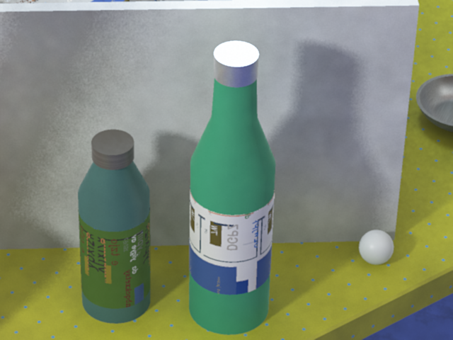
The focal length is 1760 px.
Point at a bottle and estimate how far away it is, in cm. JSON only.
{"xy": [231, 202], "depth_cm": 122.6}
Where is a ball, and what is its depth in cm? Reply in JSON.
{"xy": [376, 247], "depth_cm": 135.2}
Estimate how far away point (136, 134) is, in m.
1.313
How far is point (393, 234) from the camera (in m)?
1.390
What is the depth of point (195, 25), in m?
1.257
